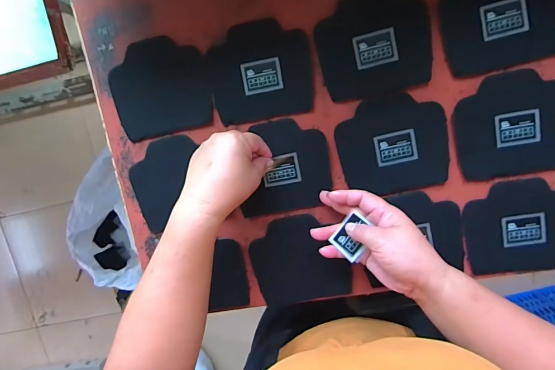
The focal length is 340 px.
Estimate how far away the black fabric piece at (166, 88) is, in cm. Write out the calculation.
Endpoints: (112, 97), (207, 75)
Real size ≈ 12.7 cm
Apparent size = √((207 - 112)² + (97 - 75)²) = 98 px
Distance from the camera = focal length · real size / apparent size = 340 · 12.7 / 98 = 44.1 cm
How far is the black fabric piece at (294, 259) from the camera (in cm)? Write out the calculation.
Endpoints: (251, 264), (351, 264)
Real size ≈ 13.3 cm
Apparent size = 351 - 251 = 100 px
Distance from the camera = focal length · real size / apparent size = 340 · 13.3 / 100 = 45.2 cm
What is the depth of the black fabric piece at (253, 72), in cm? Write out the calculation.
Endpoints: (210, 79), (311, 60)
Real size ≈ 12.7 cm
Apparent size = √((311 - 210)² + (79 - 60)²) = 103 px
Distance from the camera = focal length · real size / apparent size = 340 · 12.7 / 103 = 41.9 cm
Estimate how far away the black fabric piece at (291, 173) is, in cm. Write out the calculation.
Endpoints: (285, 118), (285, 212)
Real size ≈ 12.1 cm
Apparent size = 212 - 118 = 94 px
Distance from the camera = focal length · real size / apparent size = 340 · 12.1 / 94 = 43.8 cm
